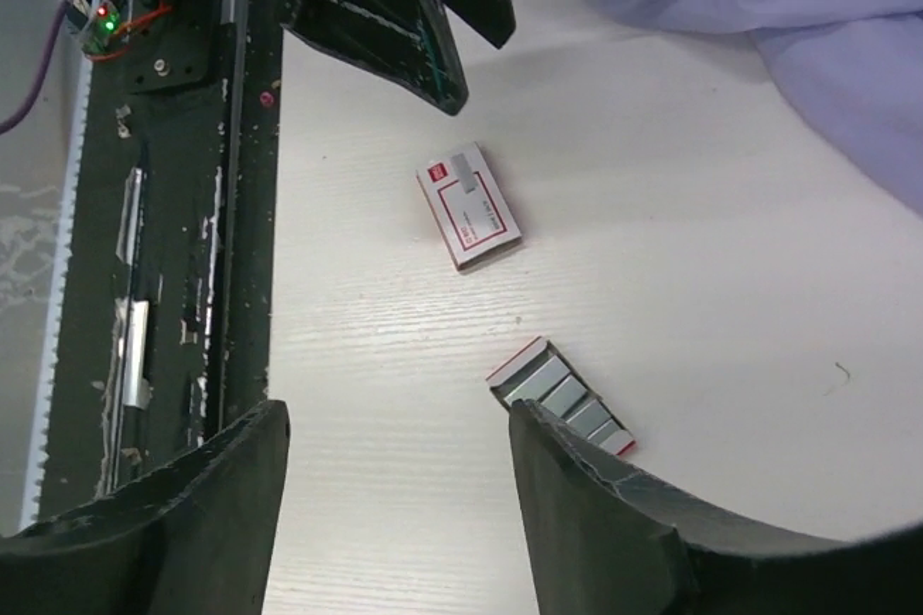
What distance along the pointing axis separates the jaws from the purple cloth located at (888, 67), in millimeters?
around 205 millimeters
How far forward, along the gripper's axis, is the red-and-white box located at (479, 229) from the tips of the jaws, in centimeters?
around 18.6 centimeters
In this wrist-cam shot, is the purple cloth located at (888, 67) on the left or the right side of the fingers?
right
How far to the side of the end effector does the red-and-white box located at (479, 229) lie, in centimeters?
4.4 centimeters to the right
